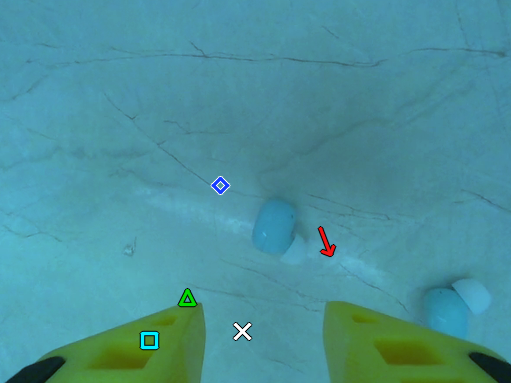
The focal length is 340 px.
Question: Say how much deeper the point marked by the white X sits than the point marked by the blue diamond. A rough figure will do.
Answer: Approx. 2 centimeters.

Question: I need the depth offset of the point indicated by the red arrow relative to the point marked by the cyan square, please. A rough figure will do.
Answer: Approx. 7 centimeters.

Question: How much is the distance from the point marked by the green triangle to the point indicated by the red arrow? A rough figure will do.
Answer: Approx. 7 centimeters.

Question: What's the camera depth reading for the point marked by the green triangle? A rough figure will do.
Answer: Approx. 16 centimeters.

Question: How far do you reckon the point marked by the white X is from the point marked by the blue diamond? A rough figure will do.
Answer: Approx. 7 centimeters.

